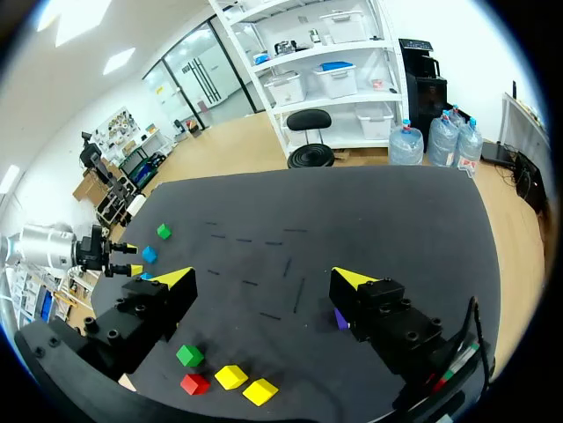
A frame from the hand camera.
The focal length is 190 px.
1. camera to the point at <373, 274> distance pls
The depth is 229 mm.
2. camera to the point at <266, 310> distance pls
The depth is 257 mm.
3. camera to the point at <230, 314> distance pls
The depth is 271 mm.
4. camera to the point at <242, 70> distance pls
The depth is 2832 mm.
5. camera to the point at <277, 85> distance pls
The depth is 1250 mm.
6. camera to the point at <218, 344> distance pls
The depth is 237 mm.
